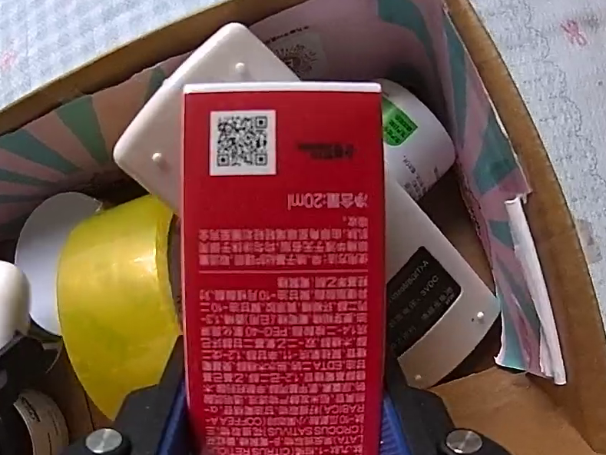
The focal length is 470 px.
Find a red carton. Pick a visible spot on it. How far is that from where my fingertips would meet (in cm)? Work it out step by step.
Where the fingertips would meet: pixel (282, 364), depth: about 12.9 cm
Red carton: pixel (284, 164), depth: about 9.1 cm
Forward = object depth - fingertip depth = 9.1 - 12.9 = -3.8 cm
Right of the fingertips: about 0.0 cm
Down from the fingertips: about -5.0 cm
Straight-line distance = sqrt(forward^2 + right^2 + down^2) = sqrt((-3.8)^2 + 0.0^2 + (-5.0)^2) = 6.3 cm
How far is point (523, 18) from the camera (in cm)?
21.0
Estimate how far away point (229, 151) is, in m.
0.091
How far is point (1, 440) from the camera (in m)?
0.197
